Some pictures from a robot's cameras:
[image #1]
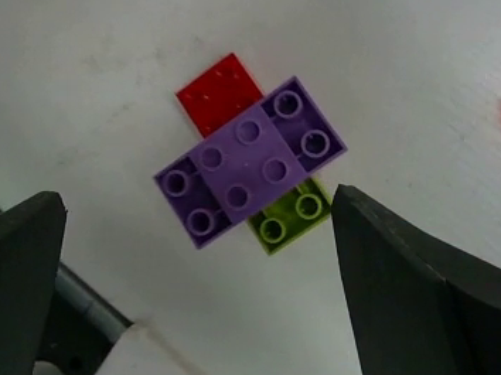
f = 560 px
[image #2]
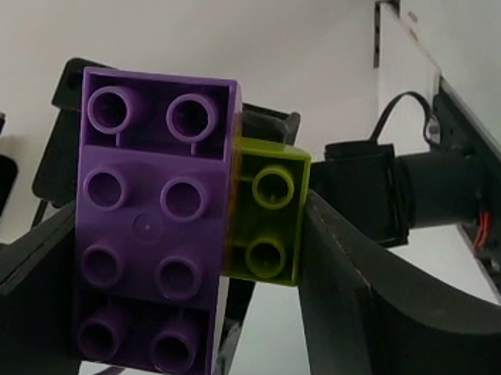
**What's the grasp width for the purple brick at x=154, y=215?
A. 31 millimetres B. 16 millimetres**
A

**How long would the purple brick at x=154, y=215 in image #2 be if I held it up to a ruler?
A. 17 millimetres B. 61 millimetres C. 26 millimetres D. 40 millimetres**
B

